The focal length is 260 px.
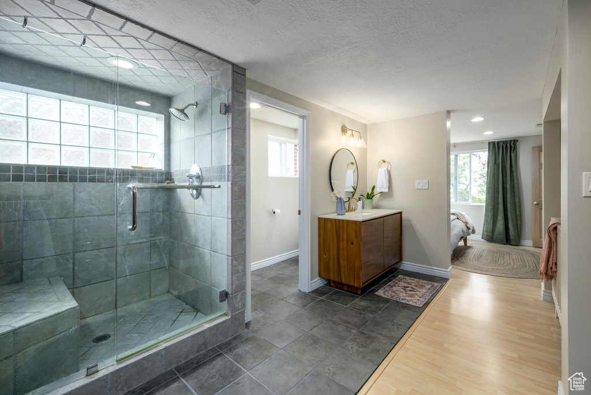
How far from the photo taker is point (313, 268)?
3174 millimetres

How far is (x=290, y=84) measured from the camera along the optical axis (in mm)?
2609

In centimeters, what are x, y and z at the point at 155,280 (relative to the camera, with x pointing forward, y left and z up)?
(203, 108, -64)

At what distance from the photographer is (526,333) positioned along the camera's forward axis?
221 cm

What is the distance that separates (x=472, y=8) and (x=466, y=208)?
18.8 feet

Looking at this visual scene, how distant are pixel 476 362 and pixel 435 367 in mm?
322

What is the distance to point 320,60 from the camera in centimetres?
212

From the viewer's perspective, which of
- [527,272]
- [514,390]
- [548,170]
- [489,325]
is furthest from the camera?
[527,272]

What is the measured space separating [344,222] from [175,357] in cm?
200

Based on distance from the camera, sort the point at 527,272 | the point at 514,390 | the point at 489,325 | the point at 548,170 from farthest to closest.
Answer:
the point at 527,272, the point at 548,170, the point at 489,325, the point at 514,390

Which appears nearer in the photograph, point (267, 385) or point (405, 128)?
point (267, 385)

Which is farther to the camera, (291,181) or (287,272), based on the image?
(291,181)

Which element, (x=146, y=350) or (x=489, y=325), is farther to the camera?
(x=489, y=325)

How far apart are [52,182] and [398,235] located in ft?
12.5

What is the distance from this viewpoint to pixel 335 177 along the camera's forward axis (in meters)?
3.50

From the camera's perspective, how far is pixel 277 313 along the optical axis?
8.45ft

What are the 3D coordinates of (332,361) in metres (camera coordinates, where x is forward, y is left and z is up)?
(1.87, -0.26, -1.16)

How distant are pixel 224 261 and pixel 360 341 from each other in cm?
127

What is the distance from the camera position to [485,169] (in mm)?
6031

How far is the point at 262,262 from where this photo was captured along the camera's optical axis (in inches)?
160

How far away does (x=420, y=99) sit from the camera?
10.00 ft

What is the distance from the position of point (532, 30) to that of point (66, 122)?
10.4ft

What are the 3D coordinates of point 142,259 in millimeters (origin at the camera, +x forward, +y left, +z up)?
(1921, 1113, -450)
